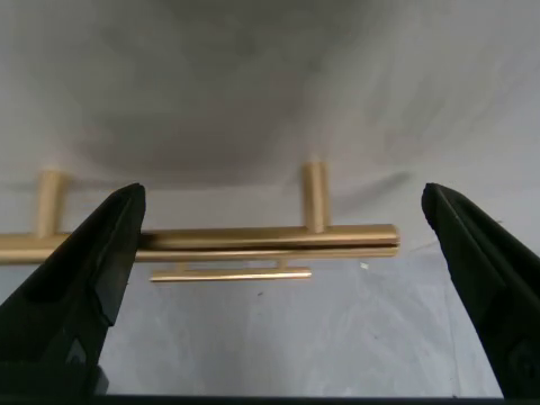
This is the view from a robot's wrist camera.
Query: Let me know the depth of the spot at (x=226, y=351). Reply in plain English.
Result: The distance between the lens and the spot at (x=226, y=351) is 49.0 centimeters.
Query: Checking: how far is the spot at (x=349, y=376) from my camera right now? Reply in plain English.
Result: The distance between the camera and the spot at (x=349, y=376) comes out to 48.8 centimeters.
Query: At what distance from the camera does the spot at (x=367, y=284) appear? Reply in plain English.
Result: The depth of the spot at (x=367, y=284) is 51.8 centimeters.
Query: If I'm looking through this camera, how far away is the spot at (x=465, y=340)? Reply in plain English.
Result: The estimated depth of the spot at (x=465, y=340) from the camera is 50.7 centimeters.
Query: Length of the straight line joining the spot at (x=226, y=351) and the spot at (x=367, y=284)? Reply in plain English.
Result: A straight line from the spot at (x=226, y=351) to the spot at (x=367, y=284) would be 21.2 centimeters long.
